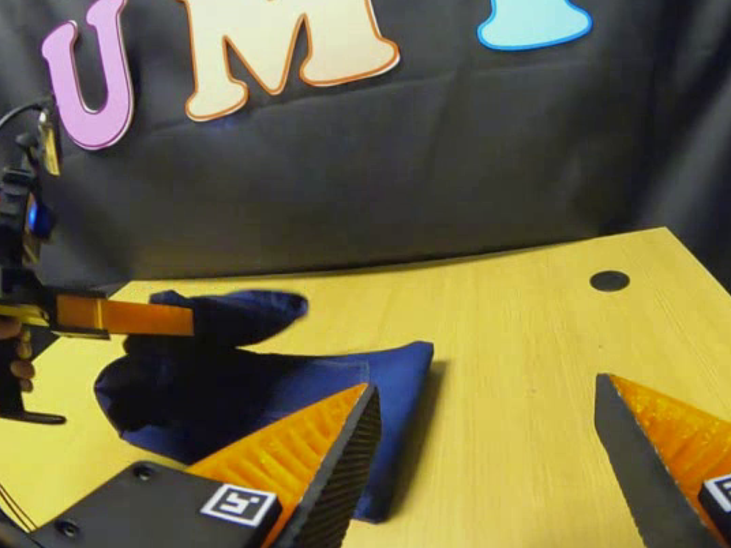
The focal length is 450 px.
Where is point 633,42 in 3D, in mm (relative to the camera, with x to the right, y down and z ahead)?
(371, -372, 453)

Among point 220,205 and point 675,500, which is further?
point 220,205

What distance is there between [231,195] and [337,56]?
1.082ft

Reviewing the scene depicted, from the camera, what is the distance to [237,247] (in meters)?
0.823

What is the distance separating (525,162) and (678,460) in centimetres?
59.4

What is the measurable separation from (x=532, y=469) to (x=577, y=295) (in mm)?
297

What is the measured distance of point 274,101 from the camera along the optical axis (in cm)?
63.2

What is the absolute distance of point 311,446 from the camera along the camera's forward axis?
0.381ft

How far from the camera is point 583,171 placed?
586mm

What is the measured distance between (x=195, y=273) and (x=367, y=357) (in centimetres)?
56.8

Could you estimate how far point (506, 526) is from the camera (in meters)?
0.285

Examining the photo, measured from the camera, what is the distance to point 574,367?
418 millimetres

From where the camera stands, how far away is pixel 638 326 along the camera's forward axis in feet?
1.411

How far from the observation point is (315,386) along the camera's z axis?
46.5 cm

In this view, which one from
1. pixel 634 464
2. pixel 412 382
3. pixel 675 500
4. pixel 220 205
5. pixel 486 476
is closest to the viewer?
pixel 675 500

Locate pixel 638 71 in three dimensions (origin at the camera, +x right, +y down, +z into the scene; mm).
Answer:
(388, -329, 476)

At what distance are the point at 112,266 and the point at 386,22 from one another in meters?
0.893

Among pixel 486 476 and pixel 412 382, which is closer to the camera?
pixel 486 476

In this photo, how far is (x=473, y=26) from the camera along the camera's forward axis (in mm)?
509

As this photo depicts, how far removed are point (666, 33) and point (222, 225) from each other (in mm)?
847

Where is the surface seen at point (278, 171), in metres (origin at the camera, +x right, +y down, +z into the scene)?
(-0.149, -0.185, 0.697)

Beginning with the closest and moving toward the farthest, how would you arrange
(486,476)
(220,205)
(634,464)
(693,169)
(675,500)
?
(675,500)
(634,464)
(486,476)
(693,169)
(220,205)
